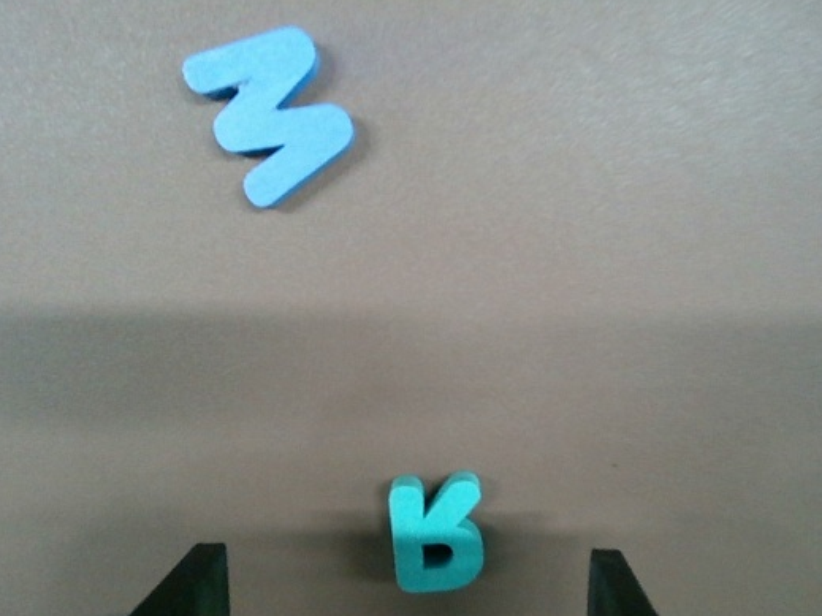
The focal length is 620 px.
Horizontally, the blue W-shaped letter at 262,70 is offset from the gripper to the left.
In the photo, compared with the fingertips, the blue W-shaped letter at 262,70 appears higher.
